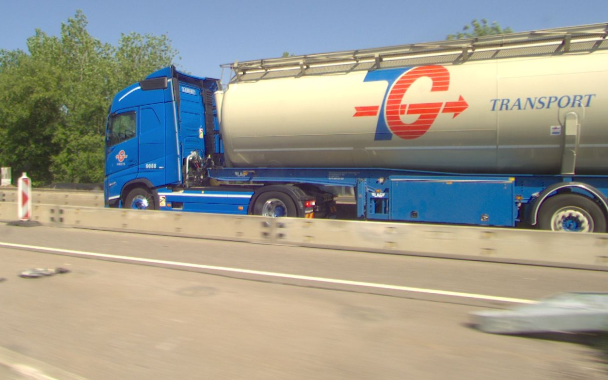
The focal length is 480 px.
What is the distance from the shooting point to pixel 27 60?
32829 mm

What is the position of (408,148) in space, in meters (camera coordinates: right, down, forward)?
(2.02, -0.79, 9.65)

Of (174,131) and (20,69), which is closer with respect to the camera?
(174,131)

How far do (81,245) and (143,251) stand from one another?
55.8 inches

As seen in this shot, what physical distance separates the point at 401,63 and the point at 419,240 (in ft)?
11.7

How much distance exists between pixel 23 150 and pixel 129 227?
25.9 metres

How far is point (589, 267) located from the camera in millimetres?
7562

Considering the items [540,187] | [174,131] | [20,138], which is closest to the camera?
[540,187]

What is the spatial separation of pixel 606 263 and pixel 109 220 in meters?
9.41

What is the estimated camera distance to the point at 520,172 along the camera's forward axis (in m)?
9.52

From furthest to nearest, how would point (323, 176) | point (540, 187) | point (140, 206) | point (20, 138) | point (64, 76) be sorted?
1. point (20, 138)
2. point (64, 76)
3. point (140, 206)
4. point (323, 176)
5. point (540, 187)

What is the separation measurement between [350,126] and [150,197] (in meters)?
5.33

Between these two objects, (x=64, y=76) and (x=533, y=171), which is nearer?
(x=533, y=171)

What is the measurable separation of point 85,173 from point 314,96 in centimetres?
2890

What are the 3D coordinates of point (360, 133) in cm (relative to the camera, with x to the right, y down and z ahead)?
(112, -111, 982)

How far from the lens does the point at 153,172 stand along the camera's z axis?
457 inches

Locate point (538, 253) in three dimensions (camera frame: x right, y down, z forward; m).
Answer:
(3.51, 0.91, 7.78)

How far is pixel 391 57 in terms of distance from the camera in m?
10.0

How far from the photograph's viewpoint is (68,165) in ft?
106

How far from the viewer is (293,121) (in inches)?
403

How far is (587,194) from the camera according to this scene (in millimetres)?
8988

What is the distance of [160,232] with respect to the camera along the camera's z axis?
1024 centimetres
